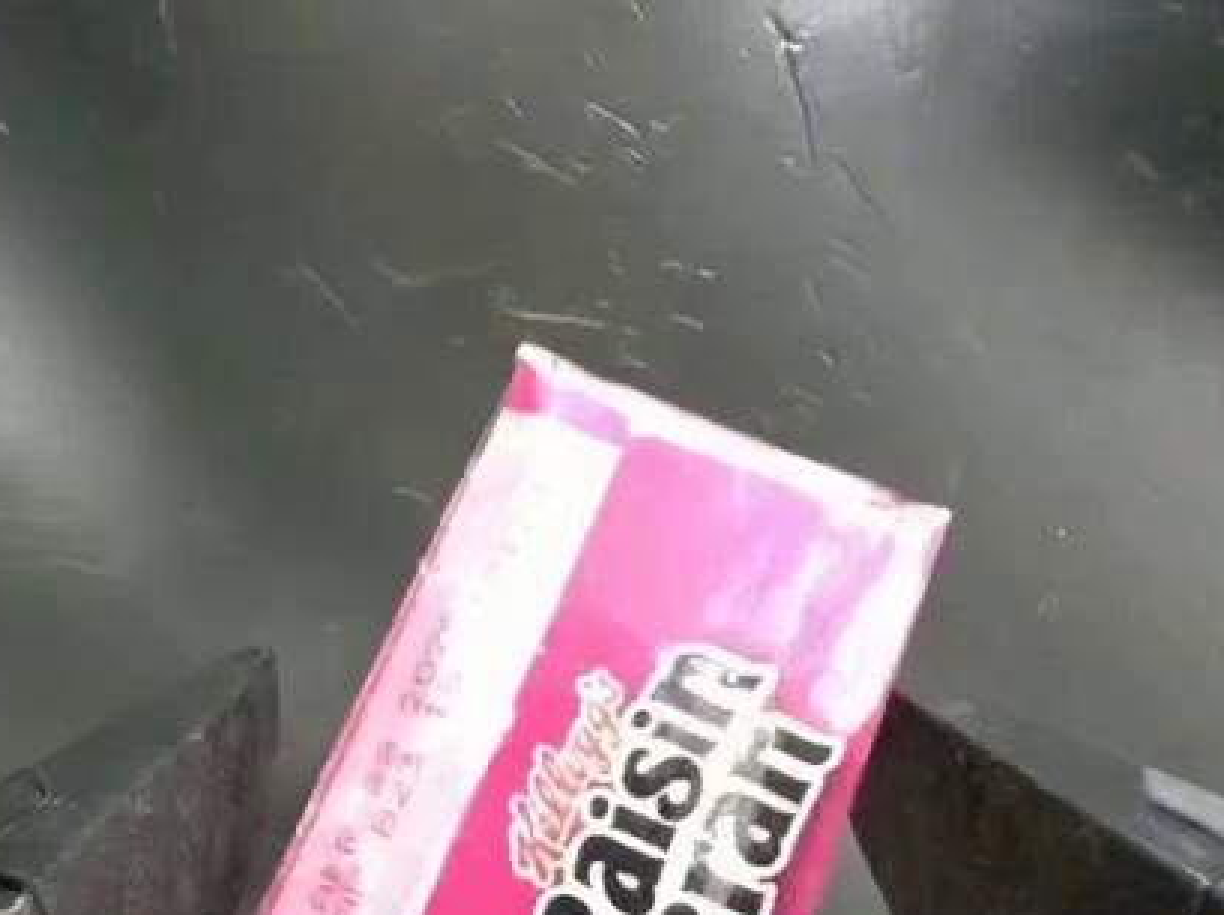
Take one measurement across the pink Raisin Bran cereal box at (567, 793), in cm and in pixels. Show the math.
True span: about 4.2 cm
Edges: (358, 709), (819, 894)
Span in pixels = sqrt((819 - 358)^2 + (894 - 709)^2) = 497 px
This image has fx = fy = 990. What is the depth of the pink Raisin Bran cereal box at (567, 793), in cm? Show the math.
Distance from the camera = focal length * true span / span in pixels = 990 * 4.2 / 497 = 8.4 cm
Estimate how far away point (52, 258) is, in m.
0.232
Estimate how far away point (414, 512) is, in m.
0.216
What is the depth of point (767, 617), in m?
0.086
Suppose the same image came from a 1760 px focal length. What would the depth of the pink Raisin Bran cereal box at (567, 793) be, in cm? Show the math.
Distance from the camera = focal length * true span / span in pixels = 1760 * 4.2 / 497 = 14.9 cm
